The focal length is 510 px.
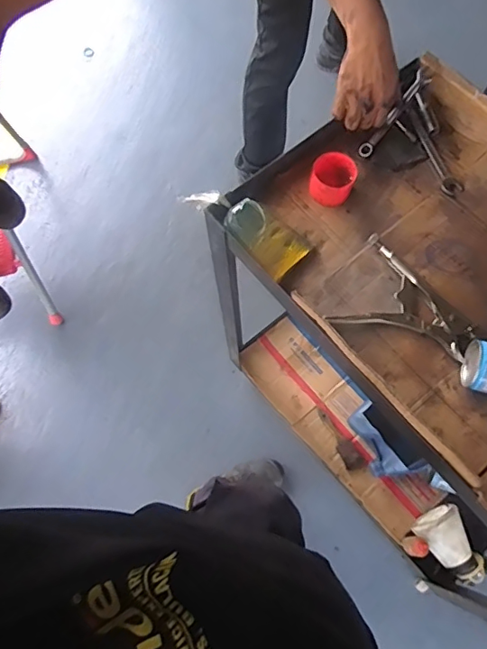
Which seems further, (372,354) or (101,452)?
(101,452)

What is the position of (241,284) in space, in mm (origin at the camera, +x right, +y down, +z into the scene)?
(-6, -114, 1438)

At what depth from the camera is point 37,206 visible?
184.4 centimetres

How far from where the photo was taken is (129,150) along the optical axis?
191.1 centimetres

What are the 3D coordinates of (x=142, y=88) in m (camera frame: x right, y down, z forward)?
(-0.416, -0.967, 2.077)

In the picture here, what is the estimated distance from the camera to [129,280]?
1.691 meters

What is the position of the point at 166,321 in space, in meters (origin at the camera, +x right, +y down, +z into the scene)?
(-0.248, -0.010, 1.630)

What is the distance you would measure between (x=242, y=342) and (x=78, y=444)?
1.943ft

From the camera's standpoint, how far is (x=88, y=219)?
5.950 ft

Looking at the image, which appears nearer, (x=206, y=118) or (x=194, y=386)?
(x=194, y=386)

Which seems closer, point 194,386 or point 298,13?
point 298,13

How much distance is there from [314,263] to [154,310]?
969mm

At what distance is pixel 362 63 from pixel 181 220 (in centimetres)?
108.2

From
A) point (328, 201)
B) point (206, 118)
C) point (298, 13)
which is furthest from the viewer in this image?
point (206, 118)

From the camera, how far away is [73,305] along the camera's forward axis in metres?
1.663

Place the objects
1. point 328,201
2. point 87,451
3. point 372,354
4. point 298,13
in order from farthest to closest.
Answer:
point 87,451
point 298,13
point 328,201
point 372,354

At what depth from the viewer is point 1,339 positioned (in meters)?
1.662

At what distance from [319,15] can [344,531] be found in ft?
5.697

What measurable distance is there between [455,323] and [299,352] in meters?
0.812

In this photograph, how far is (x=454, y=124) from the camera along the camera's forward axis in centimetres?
86.5

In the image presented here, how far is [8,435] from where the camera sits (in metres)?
1.564

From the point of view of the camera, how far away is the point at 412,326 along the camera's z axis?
0.712 meters

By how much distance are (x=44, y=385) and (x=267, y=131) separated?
3.477 ft
